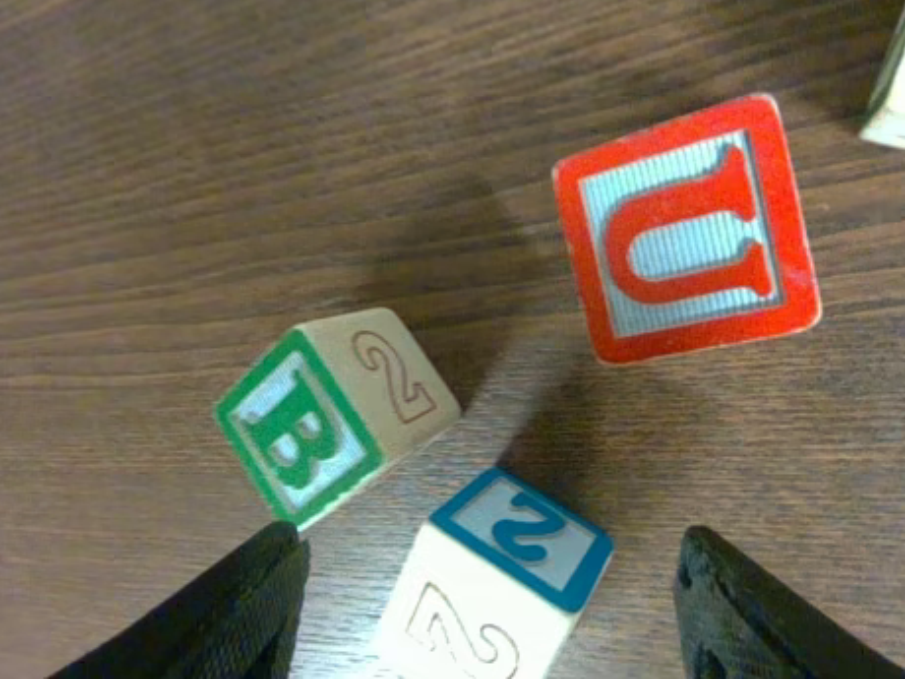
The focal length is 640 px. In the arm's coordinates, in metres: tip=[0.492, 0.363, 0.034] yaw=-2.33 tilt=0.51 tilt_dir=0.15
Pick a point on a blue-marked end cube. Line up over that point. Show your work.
Blue-marked end cube: at (506, 522)
Going straight down, the gripper lands at: (564, 473)
Gap right in the picture ≈ -0.006 m
Gap up in the picture ≈ -0.004 m
Picture right, in the arm's axes = (cos(yaw), sin(yaw)) = (cos(-2.33), sin(-2.33)) = (-0.688, -0.725)
Picture up, in the arm's axes = (-sin(yaw), cos(yaw)) = (0.725, -0.688)
Move = gap right * picture right + gap up * picture up = -0.006 * (-0.688, -0.725) + (-0.004) * (0.725, -0.688) = (0.001, 0.007) m
New position = tip + move = (0.492, 0.363) + (0.001, 0.007) = (0.493, 0.370) m
Distance to move = sqrt(0.001^2 + 0.007^2) = 0.007 m
Lined up before the move (within 0.02 m)? 0.007 < 0.02, so yes
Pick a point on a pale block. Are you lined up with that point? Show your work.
Pale block: at (506, 561)
Going straight down, the gripper lands at: (564, 473)
Gap right in the picture ≈ -0.002 m
Gap up in the picture ≈ -0.007 m
Picture right, in the arm's axes = (cos(yaw), sin(yaw)) = (cos(-2.33), sin(-2.33)) = (-0.688, -0.725)
Picture up, in the arm's axes = (-sin(yaw), cos(yaw)) = (0.725, -0.688)
Move = gap right * picture right + gap up * picture up = -0.002 * (-0.688, -0.725) + (-0.007) * (0.725, -0.688) = (-0.004, 0.006) m
New position = tip + move = (0.492, 0.363) + (-0.004, 0.006) = (0.488, 0.369) m
Distance to move = sqrt((-0.004)^2 + 0.006^2) = 0.007 m
Lined up (within 0.02 m)? 0.007 < 0.02, so yes
